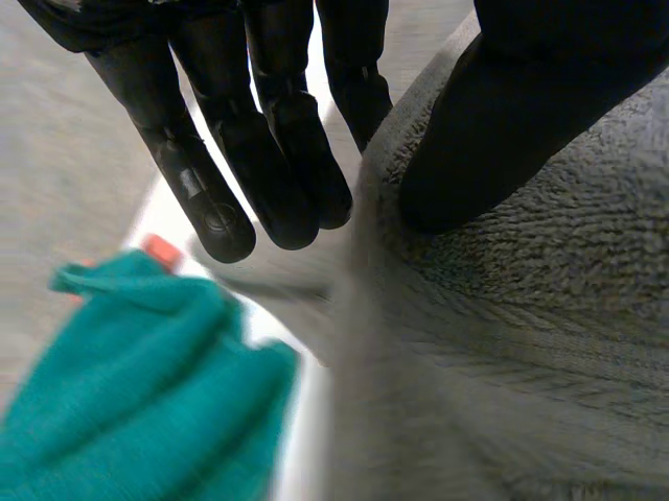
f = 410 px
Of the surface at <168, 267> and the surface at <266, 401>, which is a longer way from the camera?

the surface at <168, 267>

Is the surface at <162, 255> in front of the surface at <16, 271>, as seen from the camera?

yes

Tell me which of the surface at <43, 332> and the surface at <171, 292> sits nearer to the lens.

the surface at <171, 292>

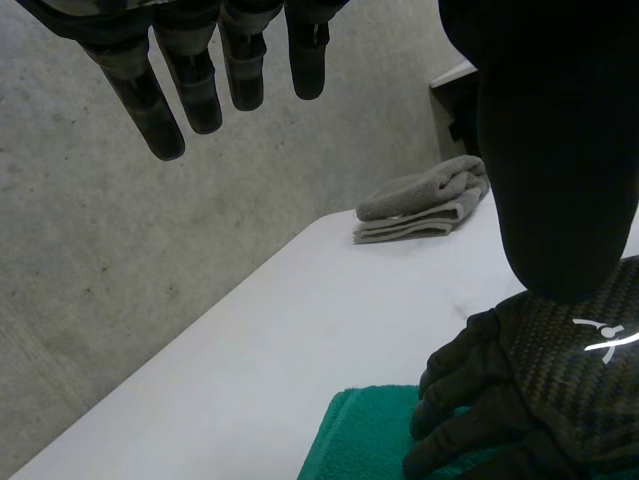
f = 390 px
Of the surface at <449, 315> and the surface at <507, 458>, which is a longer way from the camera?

the surface at <449, 315>

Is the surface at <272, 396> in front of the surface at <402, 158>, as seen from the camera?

yes

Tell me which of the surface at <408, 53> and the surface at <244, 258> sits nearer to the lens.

the surface at <244, 258>

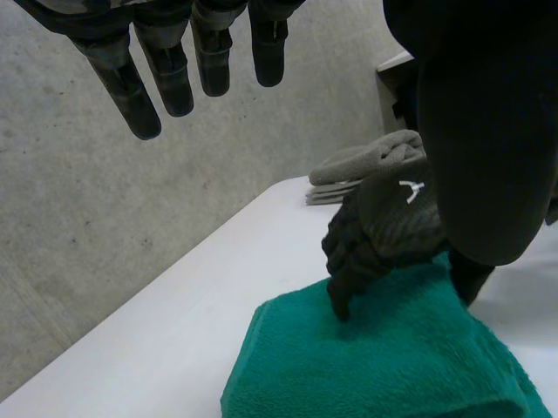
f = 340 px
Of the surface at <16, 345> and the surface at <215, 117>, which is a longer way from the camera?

the surface at <215, 117>

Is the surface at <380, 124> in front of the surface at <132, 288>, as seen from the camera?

no

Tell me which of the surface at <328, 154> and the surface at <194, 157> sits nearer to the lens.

the surface at <194, 157>

